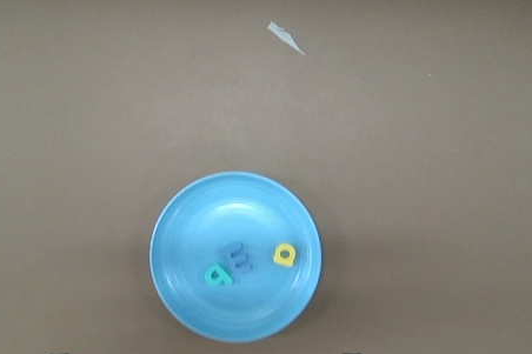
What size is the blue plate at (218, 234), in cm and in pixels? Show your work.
Actual span ≈ 19.8 cm
Edge pixels: (150, 256), (320, 256)
Apparent span = 320 - 150 = 170 px
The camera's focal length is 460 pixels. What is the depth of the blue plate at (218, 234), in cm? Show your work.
Depth = focal length · actual span / apparent span = 460 · 19.8 / 170 = 53.6 cm
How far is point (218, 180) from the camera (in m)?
0.53
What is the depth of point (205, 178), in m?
0.52
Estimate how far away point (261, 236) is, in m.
0.54
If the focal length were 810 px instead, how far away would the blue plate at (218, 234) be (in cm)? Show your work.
Depth = focal length · actual span / apparent span = 810 · 19.8 / 170 = 94.3 cm
